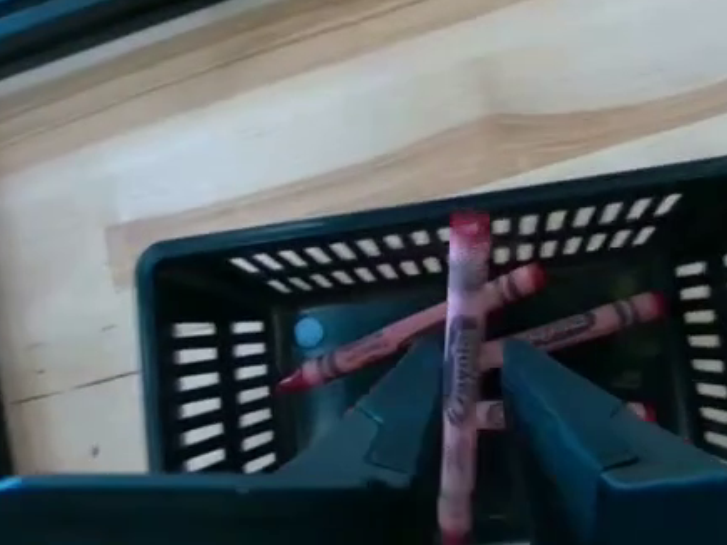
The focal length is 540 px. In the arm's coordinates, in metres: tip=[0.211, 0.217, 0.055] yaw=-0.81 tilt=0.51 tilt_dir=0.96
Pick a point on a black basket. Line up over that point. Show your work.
Black basket: at (724, 193)
Spot straight below the gripper: (481, 361)
Offset right in the image ≈ 0.058 m
Offset up in the image ≈ 0.039 m
Image right, in the arm's axes = (cos(yaw), sin(yaw)) = (cos(-0.81), sin(-0.81)) = (0.689, -0.724)
Image up, in the arm's axes = (-sin(yaw), cos(yaw)) = (0.724, 0.689)
Move = offset right × image right + offset up × image up = 0.058 × (0.689, -0.724) + 0.039 × (0.724, 0.689) = (0.068, -0.015) m
Goal = tip + move = (0.211, 0.217) + (0.068, -0.015) = (0.279, 0.202) m
Length of the move = √(0.068² + (-0.015)²) = 0.070 m
Lined up before the move (within 0.02 m)? 0.070 ≥ 0.02, so no
